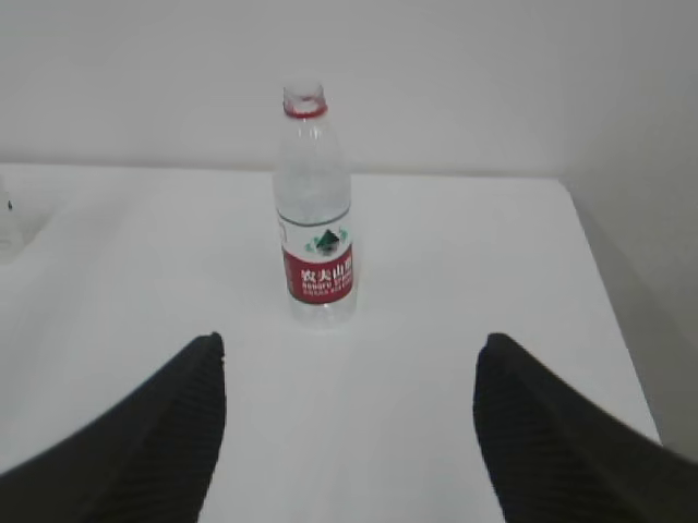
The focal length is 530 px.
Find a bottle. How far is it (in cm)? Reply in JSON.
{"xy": [314, 208], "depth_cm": 42.0}
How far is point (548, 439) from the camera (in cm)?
8.4
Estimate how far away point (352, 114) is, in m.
0.670
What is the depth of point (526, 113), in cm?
64.6
